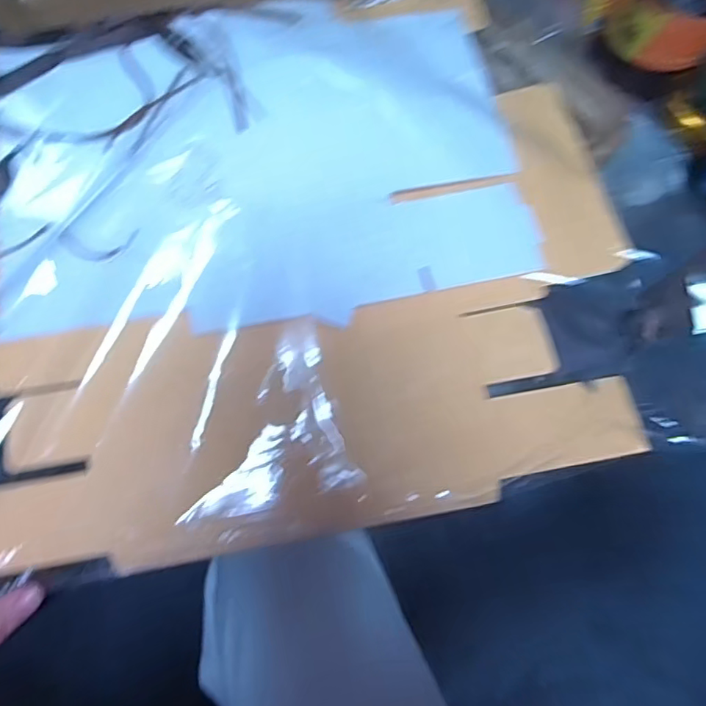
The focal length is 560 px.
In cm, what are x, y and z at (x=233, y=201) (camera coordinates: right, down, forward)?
(-8.7, -11.0, 38.4)

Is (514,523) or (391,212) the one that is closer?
(391,212)

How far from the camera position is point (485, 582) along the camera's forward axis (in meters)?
0.807

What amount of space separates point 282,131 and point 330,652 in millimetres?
436

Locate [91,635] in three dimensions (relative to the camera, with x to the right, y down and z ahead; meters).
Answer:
(-0.341, 0.361, 0.710)

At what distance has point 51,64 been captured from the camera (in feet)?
1.308

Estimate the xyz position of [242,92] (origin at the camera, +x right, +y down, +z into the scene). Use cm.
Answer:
(-8.7, -20.3, 40.7)

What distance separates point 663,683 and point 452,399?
69.1 centimetres

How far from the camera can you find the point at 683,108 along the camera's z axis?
1.081m

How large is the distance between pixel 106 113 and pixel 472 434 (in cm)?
35.0

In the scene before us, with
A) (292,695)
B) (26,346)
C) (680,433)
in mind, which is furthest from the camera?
(292,695)

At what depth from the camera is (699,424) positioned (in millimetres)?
378

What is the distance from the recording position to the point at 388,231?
397 mm

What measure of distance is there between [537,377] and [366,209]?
0.161m

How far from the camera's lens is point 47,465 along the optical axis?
1.065 feet

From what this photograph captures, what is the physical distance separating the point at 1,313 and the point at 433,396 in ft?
0.955

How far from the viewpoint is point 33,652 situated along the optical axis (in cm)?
65.0

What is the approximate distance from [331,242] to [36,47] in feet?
0.976

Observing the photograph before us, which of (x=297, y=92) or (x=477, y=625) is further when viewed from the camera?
(x=477, y=625)

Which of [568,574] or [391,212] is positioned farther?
[568,574]

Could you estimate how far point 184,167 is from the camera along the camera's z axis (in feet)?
1.257

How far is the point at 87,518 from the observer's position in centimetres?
32.8

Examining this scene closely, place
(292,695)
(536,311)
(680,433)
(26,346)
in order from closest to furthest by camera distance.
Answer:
(26,346)
(680,433)
(536,311)
(292,695)
